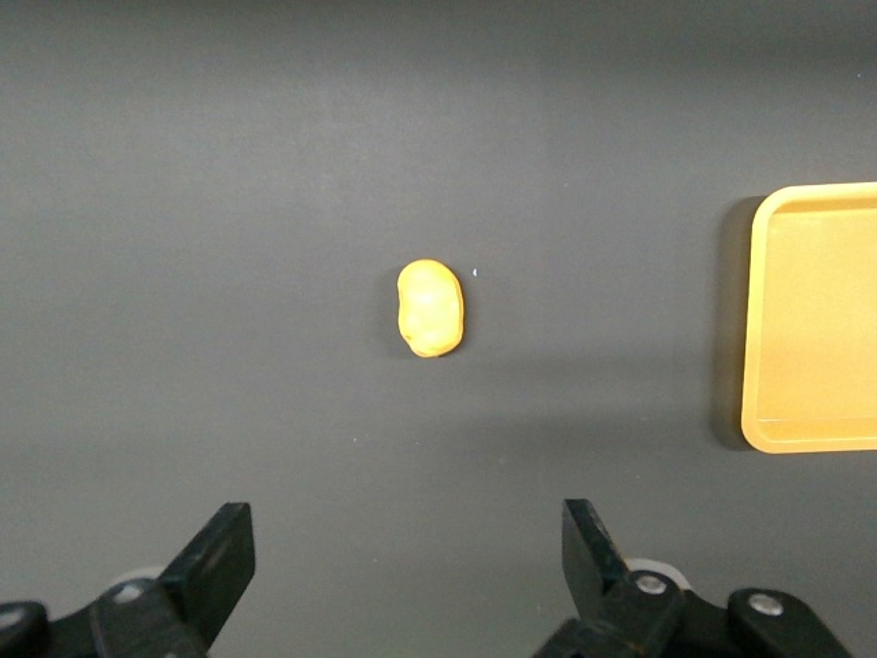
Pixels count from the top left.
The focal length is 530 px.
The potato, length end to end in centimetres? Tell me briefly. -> close to 9.3 cm
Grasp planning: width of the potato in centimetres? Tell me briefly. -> Something like 6.5 cm.
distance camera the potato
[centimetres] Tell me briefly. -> Depth: 49.6 cm.
